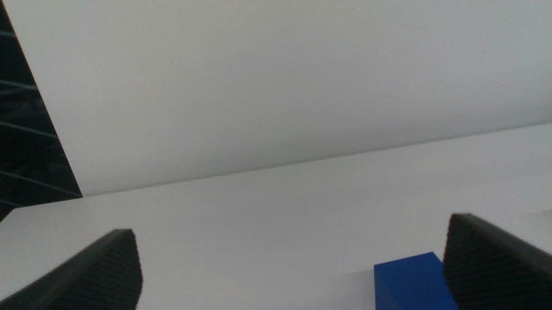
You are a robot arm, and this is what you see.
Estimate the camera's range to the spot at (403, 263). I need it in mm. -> Looks like 295 mm.
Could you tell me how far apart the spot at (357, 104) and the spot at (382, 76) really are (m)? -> That's roughly 0.057 m.
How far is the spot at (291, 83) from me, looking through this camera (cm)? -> Maybe 58.7 cm.
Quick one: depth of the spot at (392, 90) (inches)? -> Around 24.3 in.
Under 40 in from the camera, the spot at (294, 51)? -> yes
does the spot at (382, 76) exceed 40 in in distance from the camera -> no
